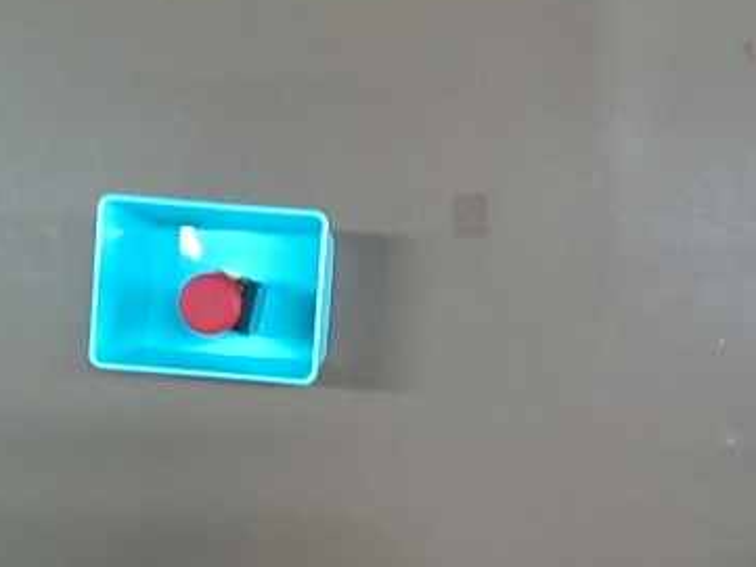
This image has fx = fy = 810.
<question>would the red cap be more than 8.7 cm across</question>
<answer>No</answer>
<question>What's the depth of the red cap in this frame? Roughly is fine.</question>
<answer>50 cm</answer>
